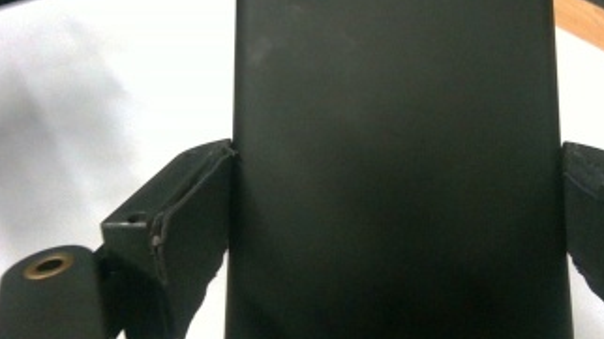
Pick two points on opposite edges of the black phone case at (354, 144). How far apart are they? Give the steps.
Physical size ≈ 7.3 cm
Endpoints: (235, 144), (559, 144)
Size in pixels = 559 - 235 = 324 px
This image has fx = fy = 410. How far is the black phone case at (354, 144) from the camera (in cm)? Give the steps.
Distance = focal length * physical size / size in pixels = 410 * 7.3 / 324 = 9.2 cm
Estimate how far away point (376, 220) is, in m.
0.09
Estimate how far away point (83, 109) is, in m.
0.28
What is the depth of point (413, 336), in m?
0.09
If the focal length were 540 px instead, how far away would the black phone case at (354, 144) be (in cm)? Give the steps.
Distance = focal length * physical size / size in pixels = 540 * 7.3 / 324 = 12.2 cm
